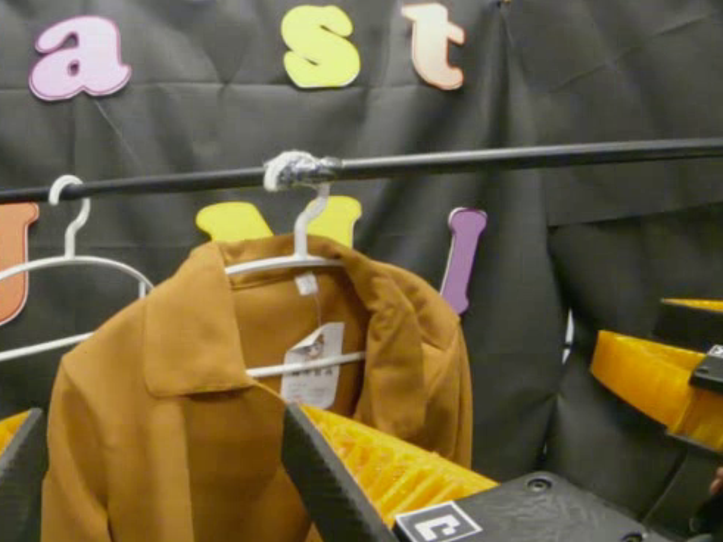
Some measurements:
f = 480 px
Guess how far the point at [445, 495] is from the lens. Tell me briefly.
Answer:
10.0 centimeters.
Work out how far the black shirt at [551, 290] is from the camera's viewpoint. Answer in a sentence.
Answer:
I can't answer that: there isn't a black shirt in the photo.
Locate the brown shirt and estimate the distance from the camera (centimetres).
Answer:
[183, 436], 26.1 centimeters
